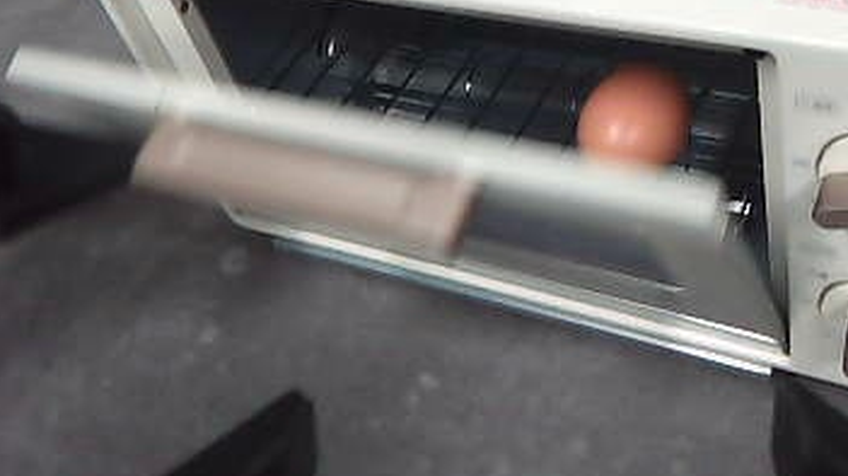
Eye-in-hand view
[request] Looking at this frame, how far are the fingertips from the egg, in centimetres? Leave out the unit.
[reply] 34.1
